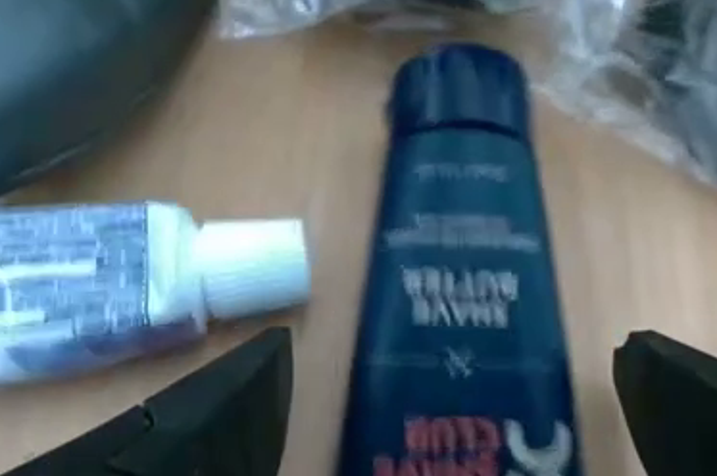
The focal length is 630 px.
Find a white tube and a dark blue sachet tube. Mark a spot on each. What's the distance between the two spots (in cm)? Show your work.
White tube: at (25, 288), depth ≈ 10.1 cm
Dark blue sachet tube: at (458, 281), depth ≈ 10.3 cm
Gap in the image plane ≈ 7.0 cm
Depth gap = 10.3 − 10.1 = 0.2 cm
Total distance = √(gap in the image plane² + depth gap²) = √(7.0² + 0.2²) = 7.0 cm
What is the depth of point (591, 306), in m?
0.125
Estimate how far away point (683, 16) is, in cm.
14.4
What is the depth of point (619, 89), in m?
0.138
